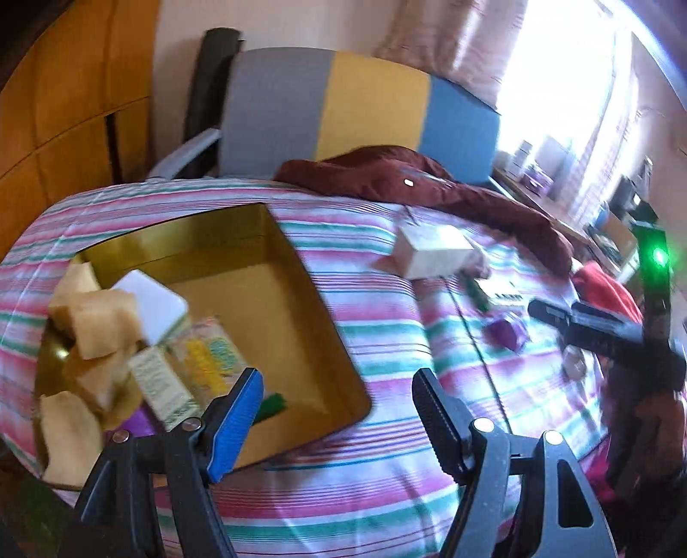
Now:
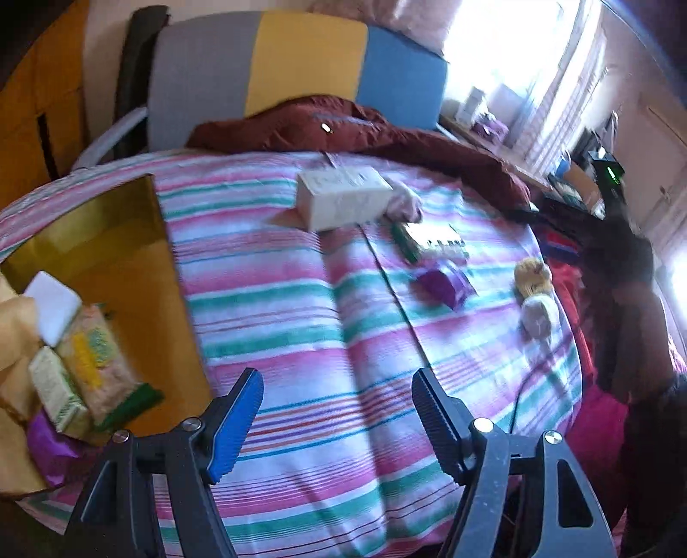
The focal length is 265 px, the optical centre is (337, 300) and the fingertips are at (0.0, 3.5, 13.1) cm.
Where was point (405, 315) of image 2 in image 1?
[480, 355]
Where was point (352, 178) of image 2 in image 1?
[441, 236]
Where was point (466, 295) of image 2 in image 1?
[524, 340]
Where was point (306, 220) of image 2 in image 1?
[402, 268]
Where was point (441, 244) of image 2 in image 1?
[505, 297]
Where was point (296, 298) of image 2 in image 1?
[400, 334]
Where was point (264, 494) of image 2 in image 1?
[375, 492]
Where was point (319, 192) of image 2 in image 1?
[419, 247]
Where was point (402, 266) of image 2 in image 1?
[476, 315]
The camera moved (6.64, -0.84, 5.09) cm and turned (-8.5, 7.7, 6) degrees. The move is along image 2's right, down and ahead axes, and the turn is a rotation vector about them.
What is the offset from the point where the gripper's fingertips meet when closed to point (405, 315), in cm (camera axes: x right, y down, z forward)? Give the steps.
Same point in image 1: (480, 355)
Lens distortion: too large to triangulate
Depth by eye ≈ 24.1 cm
Right of the camera ≈ 6.3 cm
Down from the camera ≈ 1.5 cm
Offset = (right, down, depth) - fingertips = (6.3, 1.5, 24.1) - (0.0, 3.5, 13.1) = (6.3, -2.0, 11.0) cm
If I closed now, would that point be between the fingertips? no
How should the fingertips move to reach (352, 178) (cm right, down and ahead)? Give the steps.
Same point in image 1: (441, 236)
Lens distortion: too large to triangulate
Depth by eye ≈ 27.2 cm
Right of the camera ≈ 1.7 cm
Down from the camera ≈ -13.5 cm
Offset = (right, down, depth) - fingertips = (1.7, -13.5, 27.2) - (0.0, 3.5, 13.1) = (1.7, -17.0, 14.1) cm
If I closed now, would that point be between the fingertips? no
